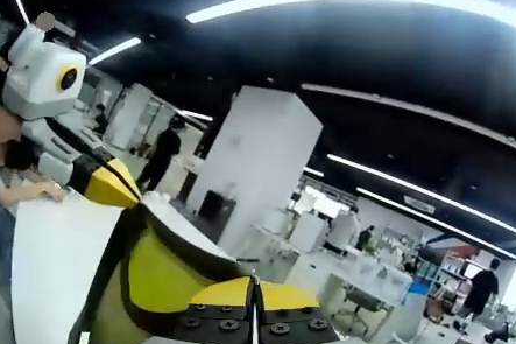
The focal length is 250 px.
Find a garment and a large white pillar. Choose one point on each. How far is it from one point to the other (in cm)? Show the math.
Garment: at (346, 225), depth: about 395.0 cm
Large white pillar: at (266, 140), depth: about 334.1 cm
Offset in the image plane: about 194.1 cm
Depth offset = 395.0 - 334.1 = 60.9 cm
Total distance = sqrt(offset in the image plane^2 + depth offset^2) = sqrt(194.1^2 + 60.9^2) = 203.4 cm
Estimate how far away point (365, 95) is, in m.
2.643
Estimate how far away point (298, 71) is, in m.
3.031
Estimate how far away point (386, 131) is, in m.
3.335
